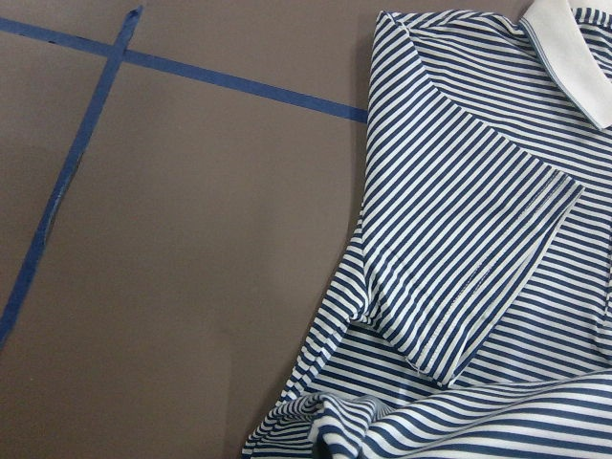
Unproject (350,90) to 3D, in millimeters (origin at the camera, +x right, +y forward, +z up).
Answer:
(32, 321, 102)

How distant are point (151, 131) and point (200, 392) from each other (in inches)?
6.94

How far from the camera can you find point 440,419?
230 mm

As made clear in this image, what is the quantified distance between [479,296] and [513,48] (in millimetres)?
189

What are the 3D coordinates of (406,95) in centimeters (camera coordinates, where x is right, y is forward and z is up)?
(7.1, 31.2, 9.6)

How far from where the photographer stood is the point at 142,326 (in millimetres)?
278

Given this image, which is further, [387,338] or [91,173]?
[91,173]

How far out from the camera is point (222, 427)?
0.27m

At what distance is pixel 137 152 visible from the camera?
0.995 ft

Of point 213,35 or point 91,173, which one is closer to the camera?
point 91,173

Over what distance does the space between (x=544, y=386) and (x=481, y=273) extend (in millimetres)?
75

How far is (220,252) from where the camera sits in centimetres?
29.1

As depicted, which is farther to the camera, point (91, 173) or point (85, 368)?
point (91, 173)

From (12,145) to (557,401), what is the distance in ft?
1.20

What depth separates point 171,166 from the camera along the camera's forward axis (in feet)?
0.99

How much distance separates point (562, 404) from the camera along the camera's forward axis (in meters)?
0.23

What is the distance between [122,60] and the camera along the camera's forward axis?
31.8 cm

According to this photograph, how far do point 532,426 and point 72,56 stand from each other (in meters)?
0.37

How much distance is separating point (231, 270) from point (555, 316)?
21.1 cm

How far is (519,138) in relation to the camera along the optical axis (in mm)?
317

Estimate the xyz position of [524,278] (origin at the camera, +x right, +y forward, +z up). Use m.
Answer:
(0.142, 0.290, -0.030)
